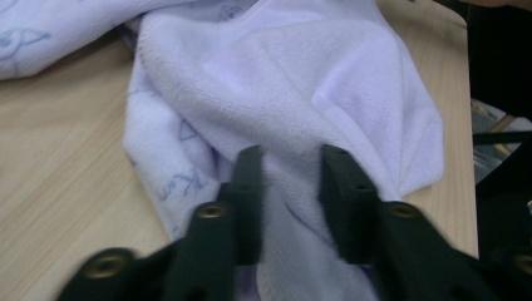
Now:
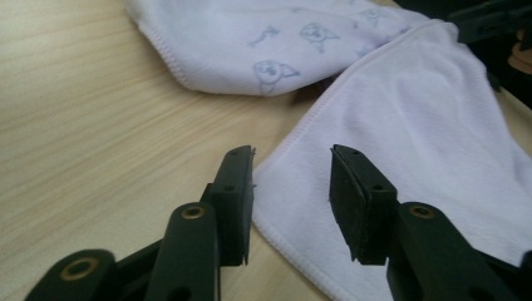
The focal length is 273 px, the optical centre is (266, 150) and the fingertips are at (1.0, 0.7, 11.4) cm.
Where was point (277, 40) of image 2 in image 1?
[32, 2]
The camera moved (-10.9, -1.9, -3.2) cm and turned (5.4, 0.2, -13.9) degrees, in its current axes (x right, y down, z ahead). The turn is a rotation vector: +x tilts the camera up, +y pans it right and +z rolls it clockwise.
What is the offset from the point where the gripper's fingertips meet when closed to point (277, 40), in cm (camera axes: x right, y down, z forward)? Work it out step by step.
Same point in image 1: (32, 2)
Lens distortion: small
Corrected for the turn = (32, 2) rotated by (-5.4, -0.2, 13.9) degrees = (80, -15)
Shift in x = 80 − 277 = -197 px
Pixels from centre = 80 − 266 = -186 px
Depth = (focal length × move right − pixels from centre × move ahead) ÷ shift = (273 × (-10.9) − (-186) × (-3.2)) ÷ (-197) = (-2975.7 − 595.2) ÷ (-197) = -3570.9 ÷ (-197) = 18.1 cm
Right of the camera = (x − centre x) × depth ÷ focal length = (277 − 266) × 18.1 ÷ 273 = 0.7 cm
Down from the camera = (y − centre y) × depth ÷ focal length = (40 − 150) × 18.1 ÷ 273 = -7.3 cm
Offset = (right, down, depth) − fingertips = (0.7, -7.3, 18.1) − (1.0, 0.7, 11.4) = (-0.3, -8.0, 6.7) cm
If I closed now, would that point be between the fingertips? no
